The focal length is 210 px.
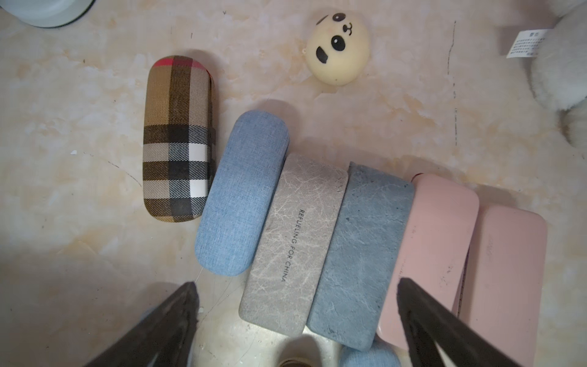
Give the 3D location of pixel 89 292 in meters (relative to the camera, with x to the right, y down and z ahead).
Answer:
(-0.228, 0.115, 0.228)

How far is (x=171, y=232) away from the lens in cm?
23.5

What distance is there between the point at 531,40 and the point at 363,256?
30.0 centimetres

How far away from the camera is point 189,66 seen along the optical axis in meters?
0.22

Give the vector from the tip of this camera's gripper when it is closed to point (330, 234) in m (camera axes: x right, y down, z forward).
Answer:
(0.035, -0.002, 0.110)

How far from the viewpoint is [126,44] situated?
254 millimetres

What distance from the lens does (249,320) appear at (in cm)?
19.7

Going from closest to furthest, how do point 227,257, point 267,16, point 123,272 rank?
point 227,257
point 123,272
point 267,16

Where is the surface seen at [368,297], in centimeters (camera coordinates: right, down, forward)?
(7.3, 10.6, 20.2)

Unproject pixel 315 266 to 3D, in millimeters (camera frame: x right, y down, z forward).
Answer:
(21, 77, 202)

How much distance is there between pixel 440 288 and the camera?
0.682ft

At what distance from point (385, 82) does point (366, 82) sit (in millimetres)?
24

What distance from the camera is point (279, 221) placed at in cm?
20.5

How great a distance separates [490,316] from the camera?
0.21 meters

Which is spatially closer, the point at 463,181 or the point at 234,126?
the point at 234,126

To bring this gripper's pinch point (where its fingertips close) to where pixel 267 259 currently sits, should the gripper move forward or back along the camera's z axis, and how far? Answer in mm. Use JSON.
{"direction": "forward", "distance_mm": 107}

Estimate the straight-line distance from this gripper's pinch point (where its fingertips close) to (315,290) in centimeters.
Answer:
11.9

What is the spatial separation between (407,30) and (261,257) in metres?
0.31

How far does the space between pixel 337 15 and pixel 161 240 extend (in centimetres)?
29.8

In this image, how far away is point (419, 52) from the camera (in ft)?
0.85

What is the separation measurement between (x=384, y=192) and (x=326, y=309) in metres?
0.12

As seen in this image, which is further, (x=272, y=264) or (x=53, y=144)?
(x=53, y=144)

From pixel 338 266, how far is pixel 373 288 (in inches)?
1.54

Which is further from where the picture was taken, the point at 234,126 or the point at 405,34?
the point at 405,34

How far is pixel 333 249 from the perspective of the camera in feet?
0.67

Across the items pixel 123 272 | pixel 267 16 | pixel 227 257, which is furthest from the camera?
pixel 267 16

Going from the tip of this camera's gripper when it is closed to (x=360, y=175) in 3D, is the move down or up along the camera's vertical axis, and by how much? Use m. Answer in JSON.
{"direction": "up", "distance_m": 0.057}
